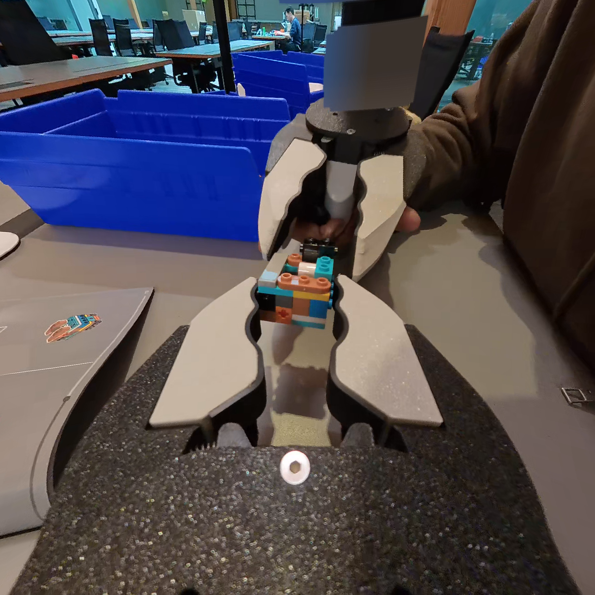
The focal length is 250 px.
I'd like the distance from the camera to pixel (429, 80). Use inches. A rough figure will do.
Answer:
Close to 31 inches.
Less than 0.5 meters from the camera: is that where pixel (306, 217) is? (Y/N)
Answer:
Y.
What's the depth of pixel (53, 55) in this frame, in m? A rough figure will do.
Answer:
Somewhere near 2.06 meters.
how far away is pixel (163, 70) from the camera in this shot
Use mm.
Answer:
Looks like 2528 millimeters.
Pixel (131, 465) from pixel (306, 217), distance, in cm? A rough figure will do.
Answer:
I'd say 18 centimeters.
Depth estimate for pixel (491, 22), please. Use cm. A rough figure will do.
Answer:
Pixel (491, 22) sits about 333 centimeters away.
